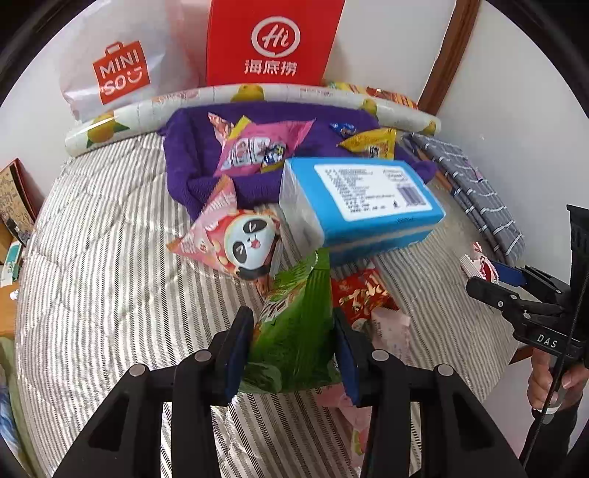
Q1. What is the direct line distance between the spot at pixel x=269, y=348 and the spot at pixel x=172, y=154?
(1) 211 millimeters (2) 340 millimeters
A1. 1

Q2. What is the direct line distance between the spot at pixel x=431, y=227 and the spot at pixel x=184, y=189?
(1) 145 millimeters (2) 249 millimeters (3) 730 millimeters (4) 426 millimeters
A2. 2

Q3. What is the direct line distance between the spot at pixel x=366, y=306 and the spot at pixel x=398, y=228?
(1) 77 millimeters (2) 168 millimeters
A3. 1

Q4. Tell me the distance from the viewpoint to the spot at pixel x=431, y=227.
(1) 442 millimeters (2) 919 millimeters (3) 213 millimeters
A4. 3

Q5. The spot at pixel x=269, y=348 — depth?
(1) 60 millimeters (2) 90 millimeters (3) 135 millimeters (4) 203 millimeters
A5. 2

